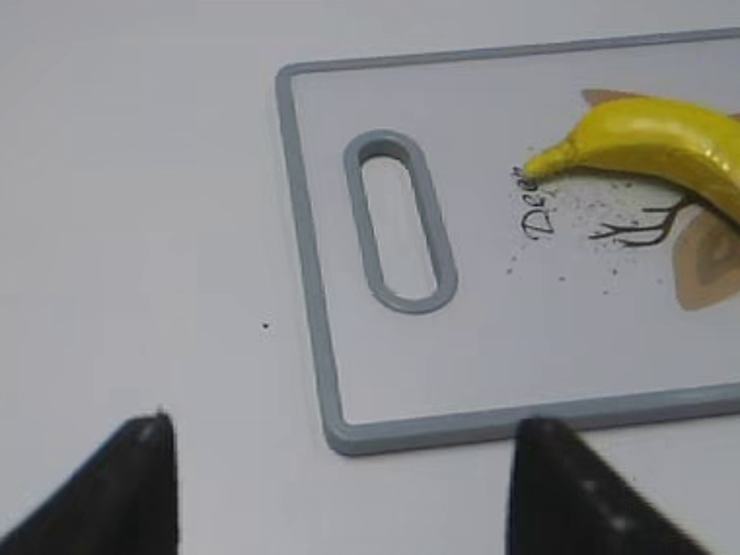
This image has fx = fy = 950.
[request] Say whether pixel column 119, row 470 sits closer to the lens than pixel column 725, row 121 does.
[reply] Yes.
